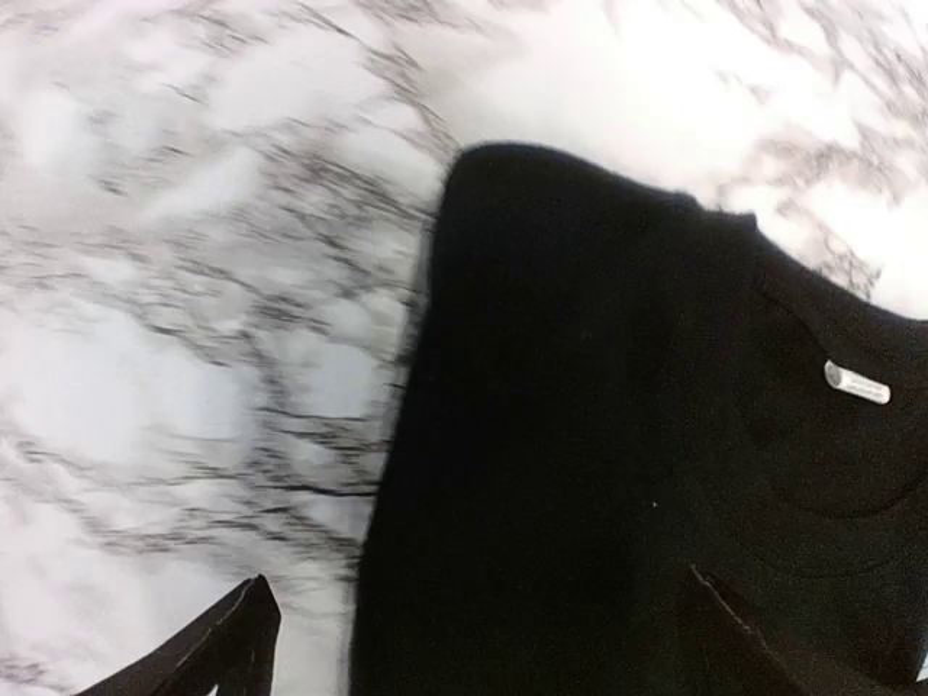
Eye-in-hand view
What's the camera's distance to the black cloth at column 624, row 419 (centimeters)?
Somewhere near 13.7cm.
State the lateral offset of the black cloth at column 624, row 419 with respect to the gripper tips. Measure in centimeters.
I'd say 4.3cm right.
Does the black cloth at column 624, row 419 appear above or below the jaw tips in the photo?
In the photo, the black cloth at column 624, row 419 is above the jaw tips.
